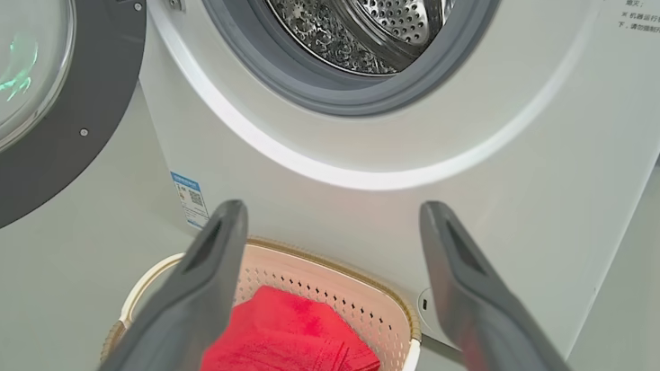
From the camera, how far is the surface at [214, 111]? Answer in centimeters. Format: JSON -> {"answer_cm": 51.4}
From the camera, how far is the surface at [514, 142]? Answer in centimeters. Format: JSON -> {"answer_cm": 34.2}
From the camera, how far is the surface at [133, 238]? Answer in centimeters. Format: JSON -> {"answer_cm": 72.3}
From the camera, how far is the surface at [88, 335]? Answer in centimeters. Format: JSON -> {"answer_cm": 58.1}
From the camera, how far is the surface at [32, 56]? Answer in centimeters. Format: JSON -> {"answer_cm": 37.9}
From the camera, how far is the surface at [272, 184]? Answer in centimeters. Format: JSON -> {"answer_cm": 52.8}
